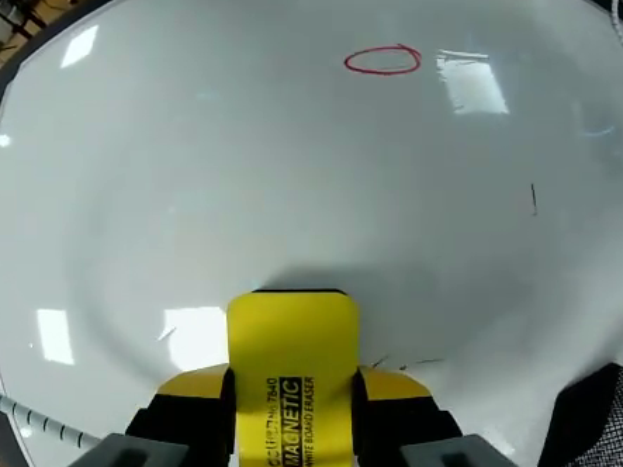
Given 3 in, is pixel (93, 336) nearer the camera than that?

no

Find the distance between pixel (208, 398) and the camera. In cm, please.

I'd estimate 7.2 cm.

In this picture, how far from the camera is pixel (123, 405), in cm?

I'd estimate 12.9 cm.

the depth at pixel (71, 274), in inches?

That's 5.5 in.

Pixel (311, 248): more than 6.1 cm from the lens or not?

yes

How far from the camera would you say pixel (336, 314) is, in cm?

About 9.7 cm.

